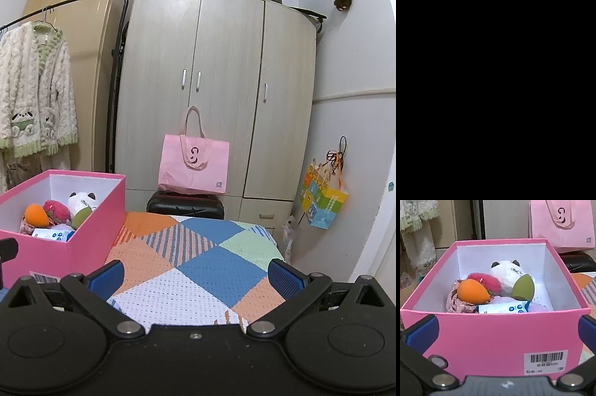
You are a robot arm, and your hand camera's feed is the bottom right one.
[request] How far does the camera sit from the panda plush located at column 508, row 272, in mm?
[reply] about 418 millimetres
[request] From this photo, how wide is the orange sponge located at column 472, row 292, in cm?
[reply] about 3.8 centimetres
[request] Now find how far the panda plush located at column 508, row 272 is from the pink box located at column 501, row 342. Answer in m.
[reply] about 0.215 metres
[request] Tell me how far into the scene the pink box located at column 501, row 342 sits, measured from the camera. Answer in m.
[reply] about 0.214 metres
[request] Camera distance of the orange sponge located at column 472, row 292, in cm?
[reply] about 34.2 centimetres
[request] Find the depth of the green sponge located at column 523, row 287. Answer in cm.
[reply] about 38.2 centimetres
